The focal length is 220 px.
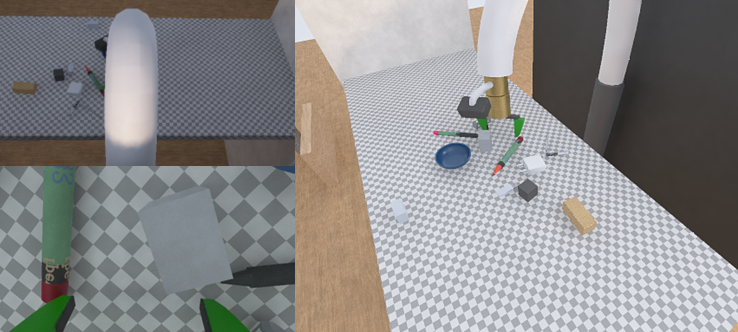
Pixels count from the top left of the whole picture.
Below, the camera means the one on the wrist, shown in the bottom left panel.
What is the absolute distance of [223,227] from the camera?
0.117 metres

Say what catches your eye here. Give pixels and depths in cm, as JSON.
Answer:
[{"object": "marker", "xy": [57, 210], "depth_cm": 11.0}, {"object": "block", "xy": [186, 239], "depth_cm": 8.2}]

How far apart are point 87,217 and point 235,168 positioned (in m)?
0.085

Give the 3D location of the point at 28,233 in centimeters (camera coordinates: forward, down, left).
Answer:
(13.3, -0.9, 7.3)

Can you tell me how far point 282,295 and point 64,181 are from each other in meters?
0.136

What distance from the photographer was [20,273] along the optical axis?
142 millimetres

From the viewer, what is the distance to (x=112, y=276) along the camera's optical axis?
0.135 m

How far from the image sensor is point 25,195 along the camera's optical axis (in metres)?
0.125

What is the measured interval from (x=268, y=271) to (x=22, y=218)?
14.2 centimetres

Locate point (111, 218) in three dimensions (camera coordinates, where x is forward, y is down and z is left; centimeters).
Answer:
(12.3, -1.8, 2.0)

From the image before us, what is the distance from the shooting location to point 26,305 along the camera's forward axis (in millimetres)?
149

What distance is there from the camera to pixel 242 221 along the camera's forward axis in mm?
114

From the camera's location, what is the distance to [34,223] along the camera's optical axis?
0.426 feet

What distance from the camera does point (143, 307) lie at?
13.9cm
